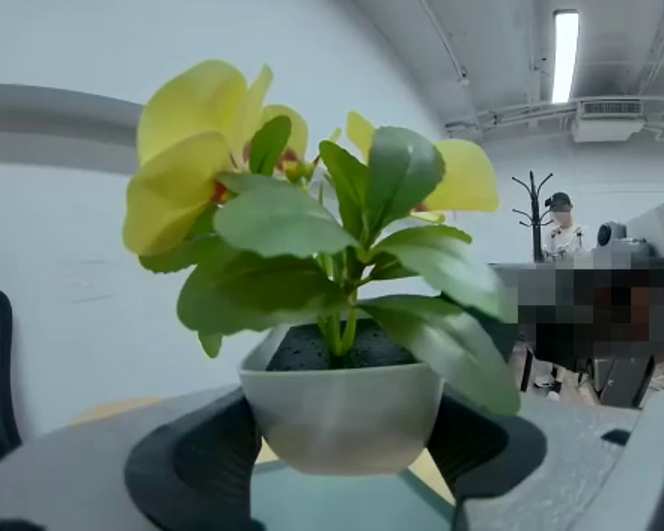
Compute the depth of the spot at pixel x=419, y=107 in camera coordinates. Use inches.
79.9 in.

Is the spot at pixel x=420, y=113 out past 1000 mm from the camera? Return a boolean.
True

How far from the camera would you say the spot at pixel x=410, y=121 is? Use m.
1.811 m.

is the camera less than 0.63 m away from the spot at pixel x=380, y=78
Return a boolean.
False

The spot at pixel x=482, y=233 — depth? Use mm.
3325 mm.

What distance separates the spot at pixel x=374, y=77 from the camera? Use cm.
136.0 cm.

